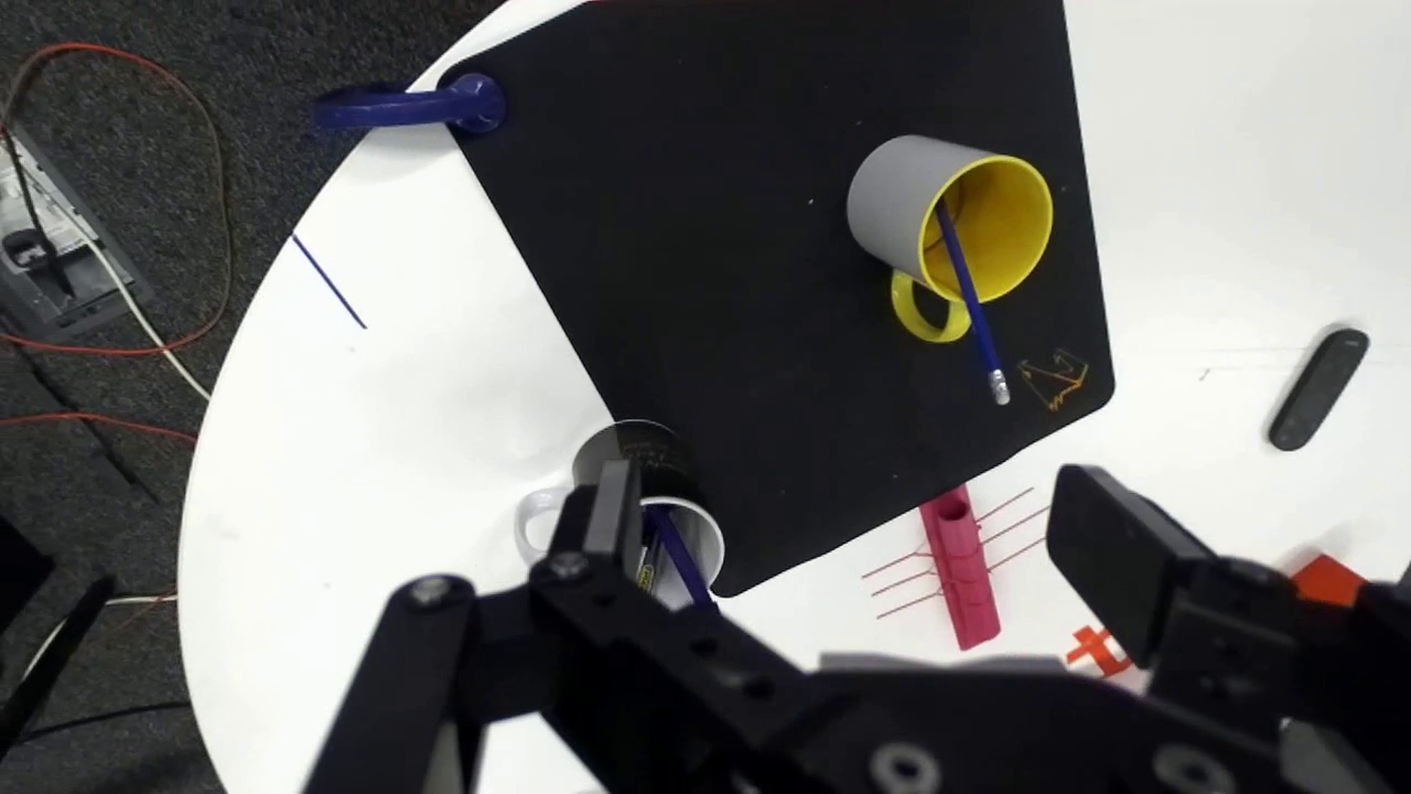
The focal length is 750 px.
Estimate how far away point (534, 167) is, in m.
0.435
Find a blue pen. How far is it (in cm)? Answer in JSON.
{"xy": [970, 288], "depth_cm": 42.7}
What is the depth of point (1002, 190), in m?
0.446
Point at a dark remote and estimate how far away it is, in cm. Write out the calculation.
Position in the image: (1318, 387)
Endpoints: (1279, 448), (1354, 329)
Size in the image = sqrt((1354 - 1279)**2 + (448 - 329)**2) = 141 px
Physical size ~ 11.5 cm
Distance from the camera = focal length * physical size / size in the image = 750 * 11.5 / 141 = 61.2 cm
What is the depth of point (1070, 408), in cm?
61.1
